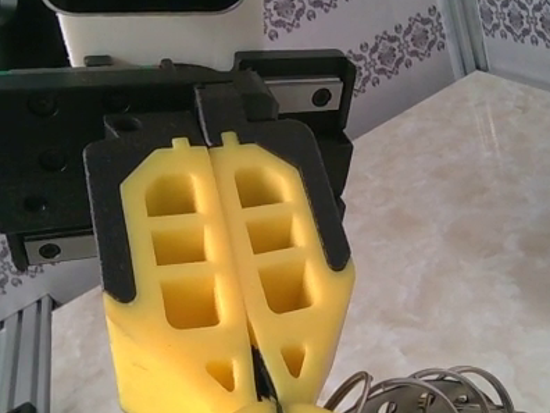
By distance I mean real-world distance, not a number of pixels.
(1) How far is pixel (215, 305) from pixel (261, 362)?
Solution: approx. 15mm
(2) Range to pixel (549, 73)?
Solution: approx. 727mm
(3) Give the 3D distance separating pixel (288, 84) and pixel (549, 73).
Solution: approx. 692mm
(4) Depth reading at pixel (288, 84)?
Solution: approx. 155mm
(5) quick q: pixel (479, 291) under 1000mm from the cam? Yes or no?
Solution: yes
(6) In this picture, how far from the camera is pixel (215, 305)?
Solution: approx. 108mm
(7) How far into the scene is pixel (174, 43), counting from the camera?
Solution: approx. 138mm
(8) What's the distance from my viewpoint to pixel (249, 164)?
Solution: approx. 122mm
